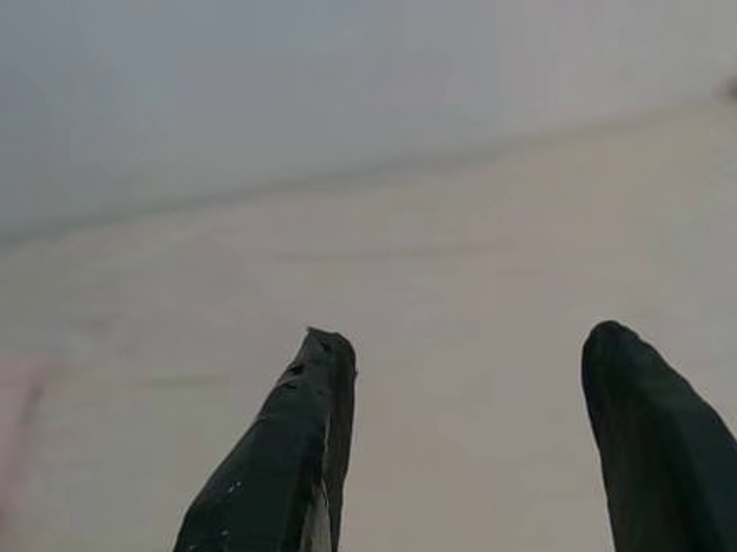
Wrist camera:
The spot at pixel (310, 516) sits 2.7 in from the camera.
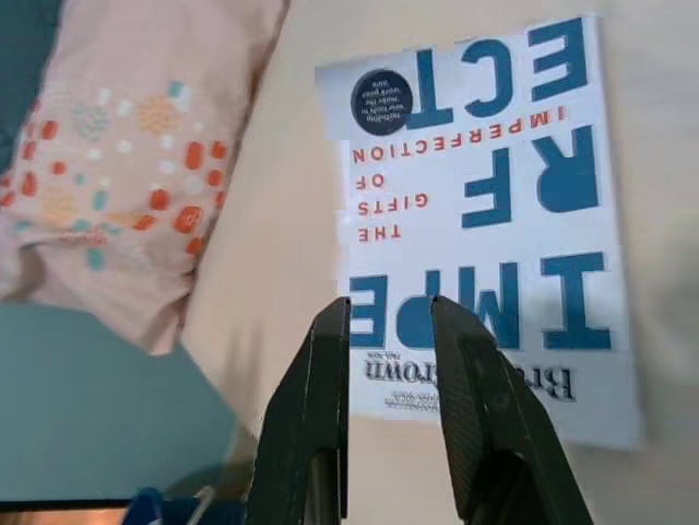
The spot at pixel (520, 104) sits 8.4 in from the camera.
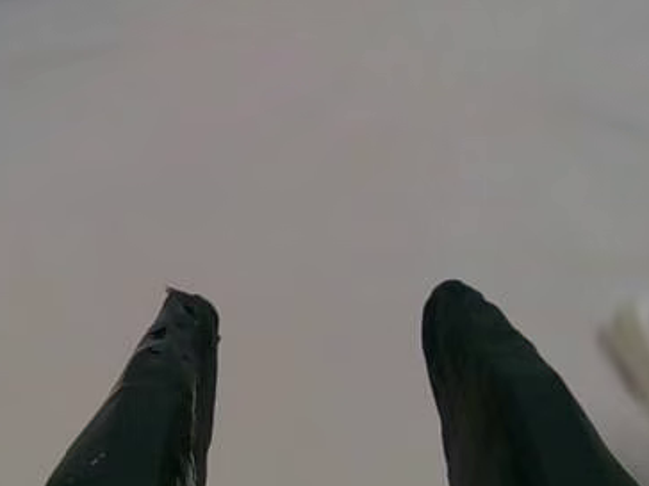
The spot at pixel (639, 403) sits 14.5 in from the camera.
